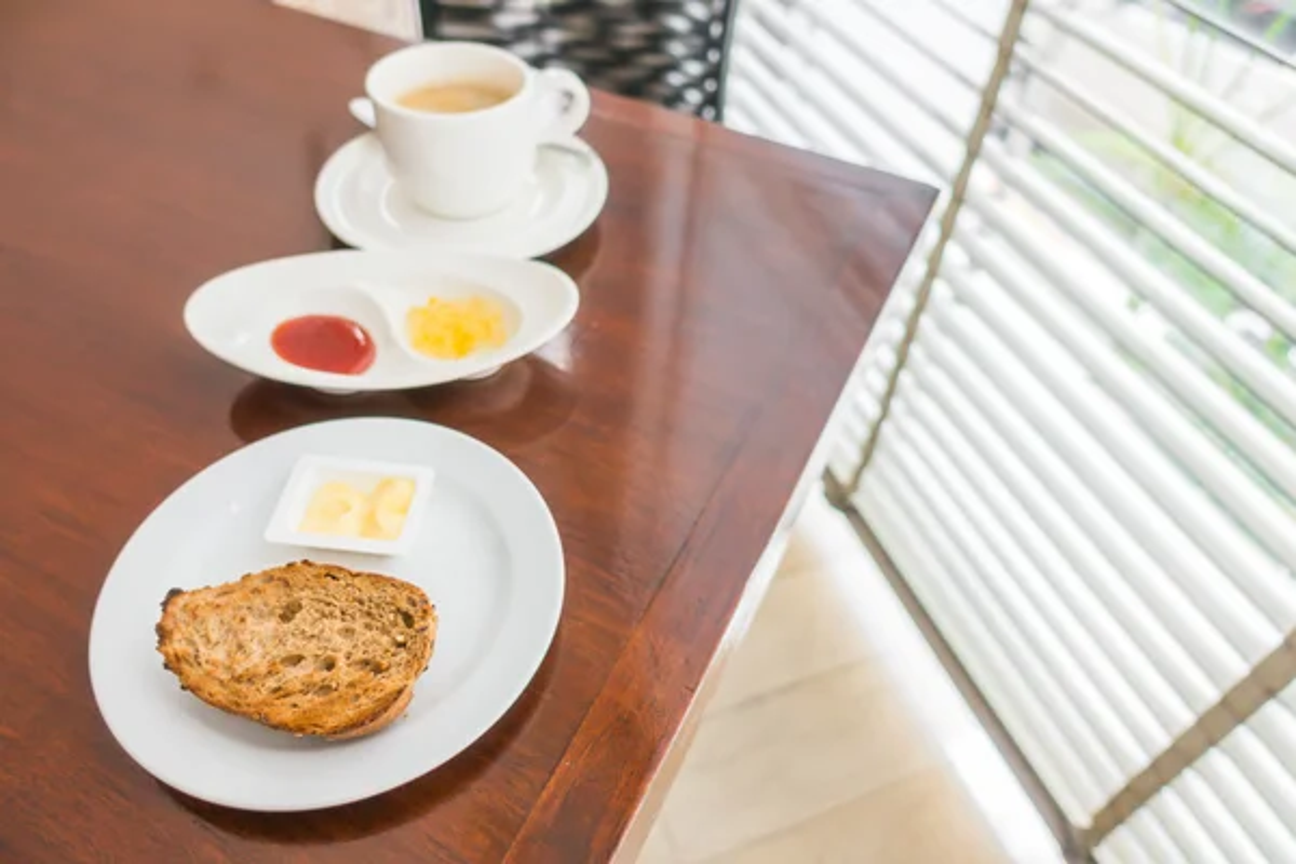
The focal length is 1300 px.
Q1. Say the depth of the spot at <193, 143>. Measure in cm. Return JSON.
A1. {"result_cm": 79.4}

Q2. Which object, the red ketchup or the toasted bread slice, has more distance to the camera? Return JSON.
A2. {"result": "red ketchup"}

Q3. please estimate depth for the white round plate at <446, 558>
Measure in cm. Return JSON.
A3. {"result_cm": 57.4}

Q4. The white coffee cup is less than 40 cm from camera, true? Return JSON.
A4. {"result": false}

